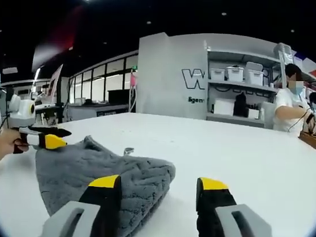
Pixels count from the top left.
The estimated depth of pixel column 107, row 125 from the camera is 0.621 m.
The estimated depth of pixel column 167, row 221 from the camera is 0.112 m.
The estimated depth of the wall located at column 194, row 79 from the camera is 2.491 m.
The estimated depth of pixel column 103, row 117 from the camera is 0.898 m.
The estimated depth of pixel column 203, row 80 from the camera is 2.412 m.
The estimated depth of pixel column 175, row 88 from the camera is 2.687 m.
